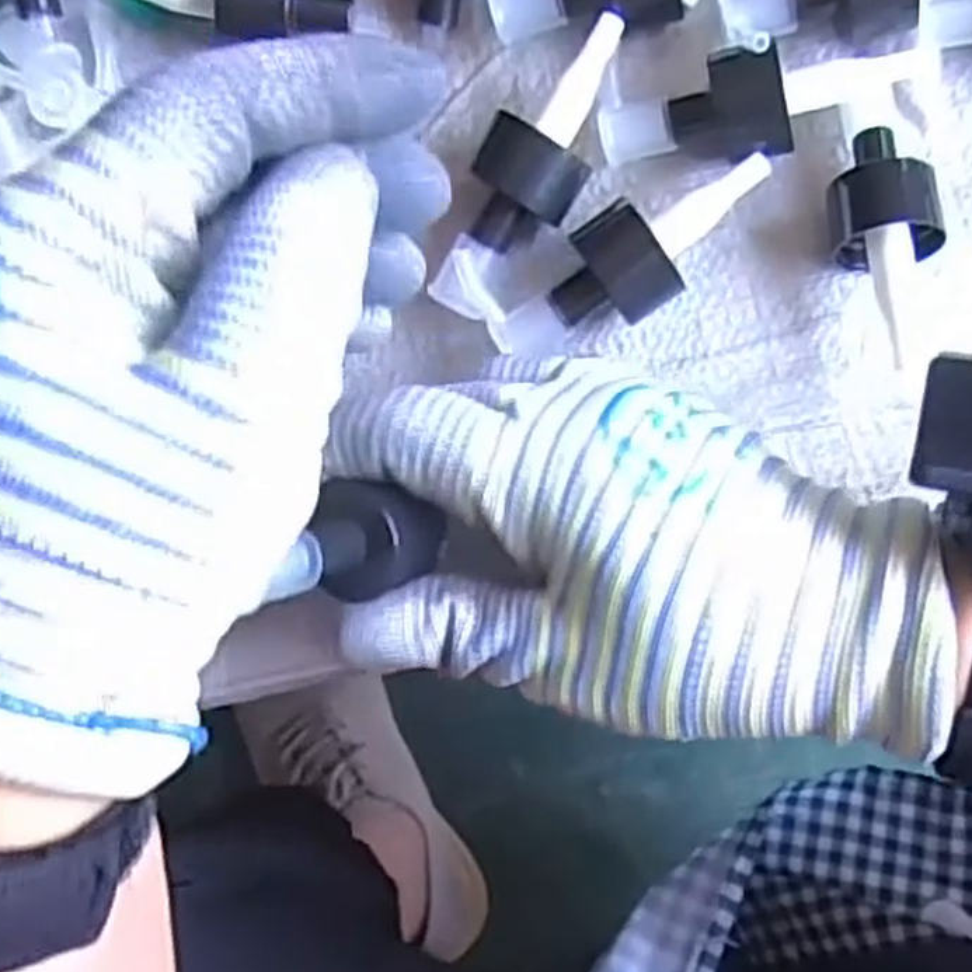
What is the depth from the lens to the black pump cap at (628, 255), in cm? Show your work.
Edges: (499, 350), (770, 163)
Actual size across the view ≈ 9.4 cm
Size in pixels = sqrt((770 - 499)^2 + (350 - 163)^2) = 329 px
Focal length ≈ 1080 px
Distance = focal length * actual size / size in pixels = 1080 * 9.4 / 329 = 30.9 cm
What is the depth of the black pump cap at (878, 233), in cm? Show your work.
Edges: (858, 131), (905, 367)
Actual size across the view ≈ 6.8 cm
Size in pixels = sqrt((905 - 858)^2 + (367 - 131)^2) = 241 px
Distance = focal length * actual size / size in pixels = 1080 * 6.8 / 241 = 30.5 cm
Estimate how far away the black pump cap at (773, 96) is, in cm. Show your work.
Edges: (602, 104), (913, 75)
Actual size across the view ≈ 8.8 cm
Size in pixels = sqrt((913 - 602)^2 + (104 - 75)^2) = 312 px
Distance = focal length * actual size / size in pixels = 1080 * 8.8 / 312 = 30.5 cm
